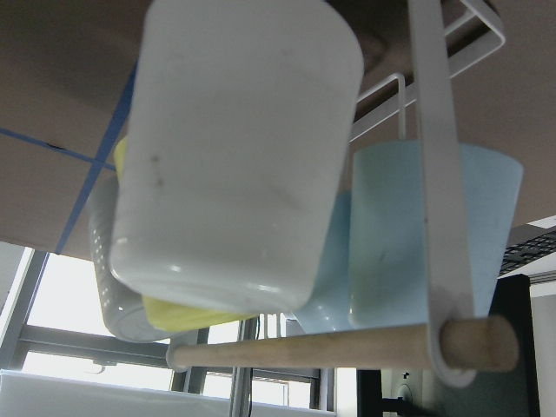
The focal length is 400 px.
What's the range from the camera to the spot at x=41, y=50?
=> 10.3 in
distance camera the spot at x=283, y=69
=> 5.0 in
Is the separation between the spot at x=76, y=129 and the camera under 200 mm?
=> No
